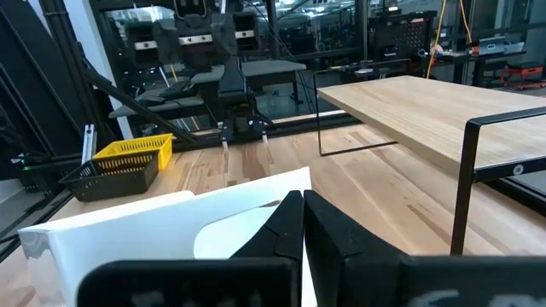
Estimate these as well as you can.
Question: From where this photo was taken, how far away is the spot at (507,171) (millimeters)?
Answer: Looks like 194 millimeters.

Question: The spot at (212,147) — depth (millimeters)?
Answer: The depth is 756 millimeters.

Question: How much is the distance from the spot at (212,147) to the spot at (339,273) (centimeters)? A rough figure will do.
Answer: The distance is about 72 centimeters.

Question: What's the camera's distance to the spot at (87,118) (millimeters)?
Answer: Roughly 700 millimeters from the viewpoint.

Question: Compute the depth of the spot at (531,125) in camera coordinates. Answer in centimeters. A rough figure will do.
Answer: I'd say 22 centimeters.

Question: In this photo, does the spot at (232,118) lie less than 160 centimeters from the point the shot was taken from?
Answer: Yes

